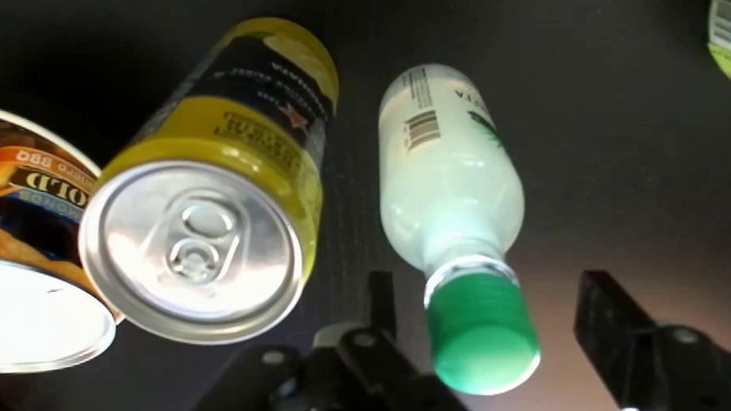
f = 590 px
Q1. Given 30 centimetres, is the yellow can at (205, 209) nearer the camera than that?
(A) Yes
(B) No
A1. (A)

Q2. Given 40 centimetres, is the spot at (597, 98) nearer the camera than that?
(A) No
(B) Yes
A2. (B)

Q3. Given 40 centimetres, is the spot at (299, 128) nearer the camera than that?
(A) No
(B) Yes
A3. (B)

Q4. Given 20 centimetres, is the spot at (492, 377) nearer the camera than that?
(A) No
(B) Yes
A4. (B)

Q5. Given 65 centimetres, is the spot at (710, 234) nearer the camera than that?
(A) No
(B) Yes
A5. (B)

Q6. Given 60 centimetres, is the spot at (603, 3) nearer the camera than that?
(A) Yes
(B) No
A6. (A)

